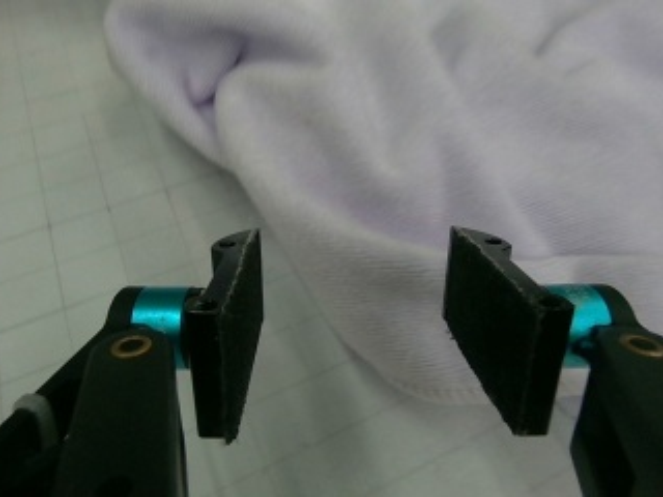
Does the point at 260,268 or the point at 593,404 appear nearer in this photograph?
the point at 593,404

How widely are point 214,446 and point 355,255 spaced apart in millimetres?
72

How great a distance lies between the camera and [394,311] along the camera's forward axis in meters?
0.136

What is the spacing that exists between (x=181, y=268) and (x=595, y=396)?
0.452ft

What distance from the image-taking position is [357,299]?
0.139 m

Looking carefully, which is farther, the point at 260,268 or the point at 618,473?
the point at 260,268

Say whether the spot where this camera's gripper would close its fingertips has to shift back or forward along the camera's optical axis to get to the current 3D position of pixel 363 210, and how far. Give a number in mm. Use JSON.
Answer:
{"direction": "forward", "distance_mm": 48}

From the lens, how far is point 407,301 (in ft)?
0.447

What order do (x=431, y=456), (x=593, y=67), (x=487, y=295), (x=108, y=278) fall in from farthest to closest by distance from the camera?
(x=593, y=67), (x=108, y=278), (x=431, y=456), (x=487, y=295)

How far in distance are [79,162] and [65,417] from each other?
15.7 centimetres

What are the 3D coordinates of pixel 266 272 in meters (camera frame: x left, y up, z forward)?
(0.025, -0.009, 0.168)

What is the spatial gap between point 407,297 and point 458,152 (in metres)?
0.074

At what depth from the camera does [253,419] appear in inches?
5.51

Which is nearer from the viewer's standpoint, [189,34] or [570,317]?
[570,317]

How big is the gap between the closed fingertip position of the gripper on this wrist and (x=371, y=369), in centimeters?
5.2

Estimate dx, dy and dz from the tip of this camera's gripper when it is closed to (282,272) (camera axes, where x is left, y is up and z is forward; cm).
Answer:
(2.1, -0.3, 5.6)

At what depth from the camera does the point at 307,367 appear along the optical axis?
0.493 feet

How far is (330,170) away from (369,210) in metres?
0.020

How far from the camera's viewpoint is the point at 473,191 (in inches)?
6.96

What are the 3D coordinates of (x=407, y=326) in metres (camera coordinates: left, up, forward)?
(-0.022, -0.023, 0.134)

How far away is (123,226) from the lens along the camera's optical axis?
175 millimetres

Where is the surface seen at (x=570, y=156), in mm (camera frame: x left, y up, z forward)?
(-109, 42, 210)

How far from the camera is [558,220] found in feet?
0.614

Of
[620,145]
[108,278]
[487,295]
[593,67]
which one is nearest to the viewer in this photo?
[487,295]

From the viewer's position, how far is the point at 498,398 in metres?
0.081

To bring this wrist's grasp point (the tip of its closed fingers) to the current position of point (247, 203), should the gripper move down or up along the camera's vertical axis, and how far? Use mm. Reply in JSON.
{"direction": "up", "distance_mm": 25}

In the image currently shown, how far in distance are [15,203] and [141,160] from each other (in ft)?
0.175
